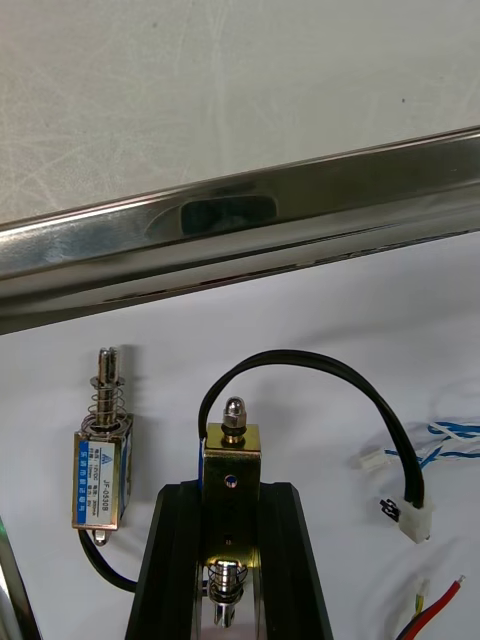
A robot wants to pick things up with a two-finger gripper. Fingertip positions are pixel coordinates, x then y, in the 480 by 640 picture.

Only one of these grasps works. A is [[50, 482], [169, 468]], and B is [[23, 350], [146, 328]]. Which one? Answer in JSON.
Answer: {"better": "A", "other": "slips"}

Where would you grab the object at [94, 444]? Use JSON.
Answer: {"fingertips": [[50, 429], [170, 435]]}

